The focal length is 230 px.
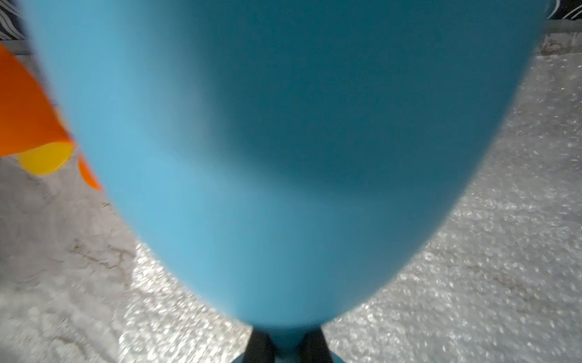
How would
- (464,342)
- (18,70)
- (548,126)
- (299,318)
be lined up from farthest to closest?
1. (548,126)
2. (464,342)
3. (18,70)
4. (299,318)

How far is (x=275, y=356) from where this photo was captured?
72 mm

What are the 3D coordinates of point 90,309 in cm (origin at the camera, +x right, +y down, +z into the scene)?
(-19.0, 11.3, 22.2)

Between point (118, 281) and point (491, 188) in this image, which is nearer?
point (491, 188)

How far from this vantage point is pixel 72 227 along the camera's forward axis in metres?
0.239

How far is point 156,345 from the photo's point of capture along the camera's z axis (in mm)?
209

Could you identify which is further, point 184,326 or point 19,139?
point 184,326

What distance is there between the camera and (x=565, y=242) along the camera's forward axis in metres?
0.187

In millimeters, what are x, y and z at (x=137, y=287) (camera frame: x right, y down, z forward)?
(-144, 94, 221)

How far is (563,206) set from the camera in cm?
19.2

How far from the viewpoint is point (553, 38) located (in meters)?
0.223

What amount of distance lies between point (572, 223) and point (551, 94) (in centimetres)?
11.0

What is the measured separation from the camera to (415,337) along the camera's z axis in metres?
0.187

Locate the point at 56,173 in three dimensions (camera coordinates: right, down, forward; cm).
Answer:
(-24.8, -0.8, 25.2)

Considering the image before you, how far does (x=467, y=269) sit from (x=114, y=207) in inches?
13.12

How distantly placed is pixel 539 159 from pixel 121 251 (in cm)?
39.3

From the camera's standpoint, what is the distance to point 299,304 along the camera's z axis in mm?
63

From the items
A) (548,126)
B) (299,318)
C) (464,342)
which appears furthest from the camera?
(548,126)

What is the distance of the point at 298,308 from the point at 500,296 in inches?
8.51

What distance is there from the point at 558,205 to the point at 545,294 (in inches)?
2.76

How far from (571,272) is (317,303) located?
9.90 inches

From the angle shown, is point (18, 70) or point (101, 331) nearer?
point (18, 70)

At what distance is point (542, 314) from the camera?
18.1cm
